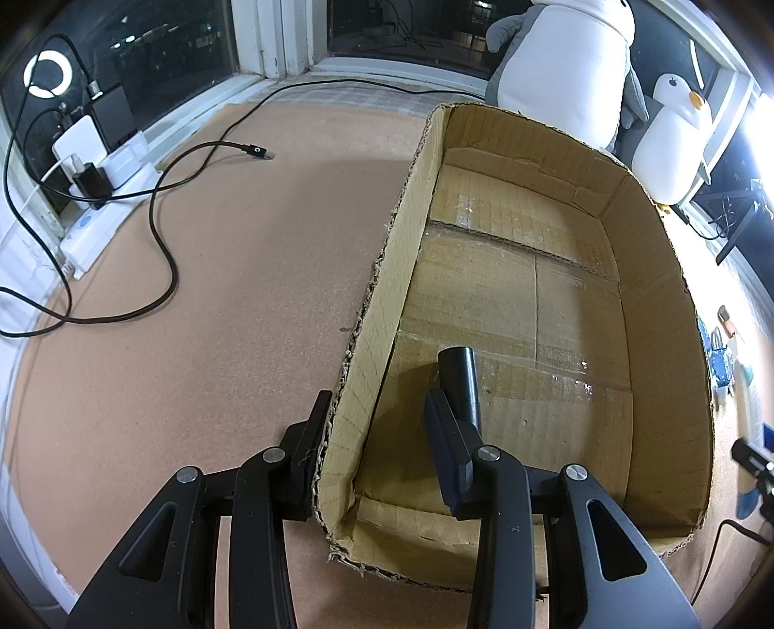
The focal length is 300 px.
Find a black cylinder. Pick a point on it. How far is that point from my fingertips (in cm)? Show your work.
Where the fingertips would meet: at (381, 398), depth ≈ 13.1 cm
Black cylinder: at (462, 382), depth ≈ 11.6 cm
Ahead = object depth - fingertip depth = 11.6 - 13.1 = -1.5 cm
Right of the fingertips ≈ 3.3 cm
Down from the fingertips ≈ -1.0 cm
Distance = √(ahead² + right² + down²) = √((-1.5)² + 3.3² + (-1.0)²) = 3.8 cm
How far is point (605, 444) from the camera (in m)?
0.119
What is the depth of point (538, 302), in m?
0.157
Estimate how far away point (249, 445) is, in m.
0.119
